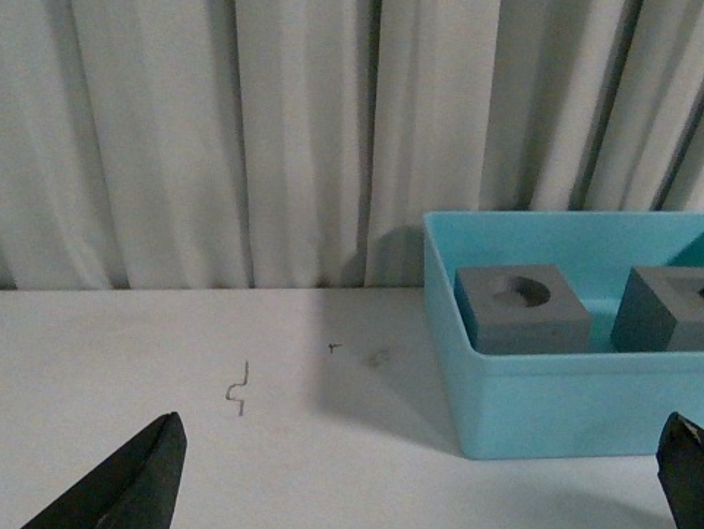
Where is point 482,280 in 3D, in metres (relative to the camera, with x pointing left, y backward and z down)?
(-0.110, -0.493, 0.014)

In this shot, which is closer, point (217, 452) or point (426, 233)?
point (217, 452)

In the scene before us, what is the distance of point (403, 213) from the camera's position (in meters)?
0.595

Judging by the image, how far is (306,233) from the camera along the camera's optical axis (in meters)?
0.610

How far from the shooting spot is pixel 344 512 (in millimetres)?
390

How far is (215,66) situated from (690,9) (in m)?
0.410

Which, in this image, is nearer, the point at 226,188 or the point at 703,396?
the point at 703,396

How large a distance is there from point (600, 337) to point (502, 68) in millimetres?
274

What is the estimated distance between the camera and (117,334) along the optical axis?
0.566 metres

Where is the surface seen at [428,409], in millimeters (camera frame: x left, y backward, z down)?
(-63, -480, 120)

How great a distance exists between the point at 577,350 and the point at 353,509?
21.1cm

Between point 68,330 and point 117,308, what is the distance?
0.054 m

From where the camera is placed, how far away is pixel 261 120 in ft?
1.755

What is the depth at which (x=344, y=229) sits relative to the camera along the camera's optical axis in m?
0.610

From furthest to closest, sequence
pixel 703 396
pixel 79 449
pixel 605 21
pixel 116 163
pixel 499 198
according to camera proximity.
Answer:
1. pixel 499 198
2. pixel 116 163
3. pixel 605 21
4. pixel 79 449
5. pixel 703 396

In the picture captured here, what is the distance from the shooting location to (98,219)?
600 mm

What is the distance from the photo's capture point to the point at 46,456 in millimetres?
432

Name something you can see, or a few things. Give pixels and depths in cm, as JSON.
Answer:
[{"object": "box", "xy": [592, 399], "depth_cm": 39.7}]
